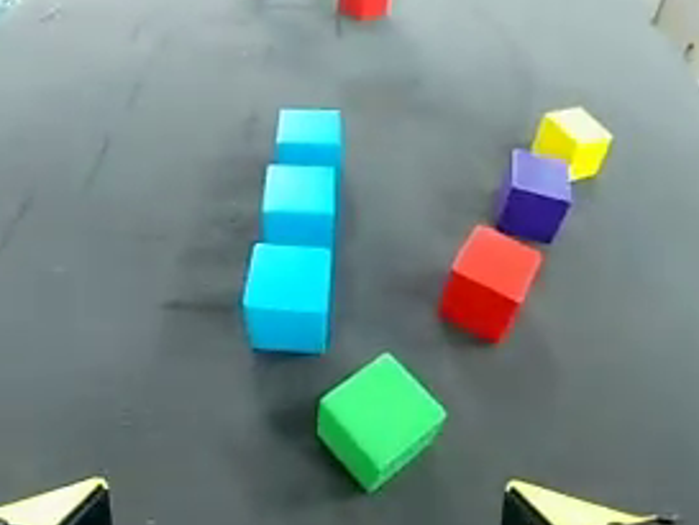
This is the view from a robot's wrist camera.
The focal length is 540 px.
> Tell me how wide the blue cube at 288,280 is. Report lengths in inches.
1.2 in
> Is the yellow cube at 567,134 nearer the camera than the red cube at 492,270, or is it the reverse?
the red cube
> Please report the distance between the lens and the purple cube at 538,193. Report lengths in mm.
228 mm
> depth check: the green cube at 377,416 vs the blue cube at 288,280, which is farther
the blue cube
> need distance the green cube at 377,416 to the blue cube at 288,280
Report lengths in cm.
6.1 cm
